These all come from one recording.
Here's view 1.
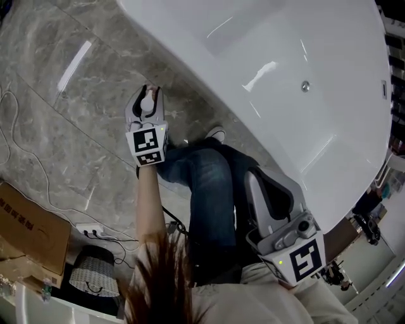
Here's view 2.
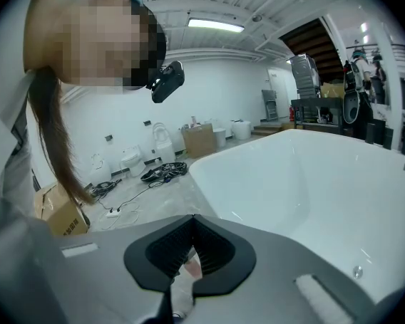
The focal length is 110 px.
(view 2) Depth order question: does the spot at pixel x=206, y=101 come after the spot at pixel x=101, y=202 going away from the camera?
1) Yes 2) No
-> 1)
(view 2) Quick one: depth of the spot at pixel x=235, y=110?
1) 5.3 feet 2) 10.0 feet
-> 2)
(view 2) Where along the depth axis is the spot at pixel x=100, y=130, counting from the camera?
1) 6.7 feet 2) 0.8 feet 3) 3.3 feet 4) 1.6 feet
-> 1)
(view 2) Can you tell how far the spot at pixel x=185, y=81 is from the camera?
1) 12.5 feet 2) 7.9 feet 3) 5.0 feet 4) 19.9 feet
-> 2)
